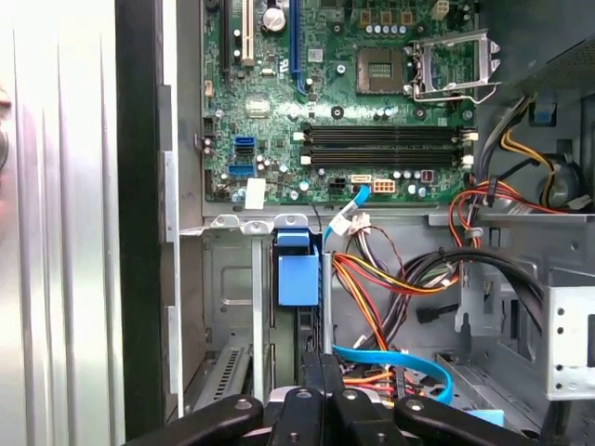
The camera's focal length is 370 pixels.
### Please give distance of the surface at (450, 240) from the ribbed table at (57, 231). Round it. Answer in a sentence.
The actual distance between the surface at (450, 240) and the ribbed table at (57, 231) is close to 37 cm.

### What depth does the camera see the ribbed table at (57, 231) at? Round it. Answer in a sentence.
The ribbed table at (57, 231) sits 35 cm from the camera.

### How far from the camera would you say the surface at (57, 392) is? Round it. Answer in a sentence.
In camera coordinates, the surface at (57, 392) has a depth of 35 cm.

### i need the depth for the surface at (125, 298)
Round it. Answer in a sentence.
The range from the camera to the surface at (125, 298) is 17 cm.

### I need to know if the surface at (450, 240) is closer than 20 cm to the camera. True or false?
false

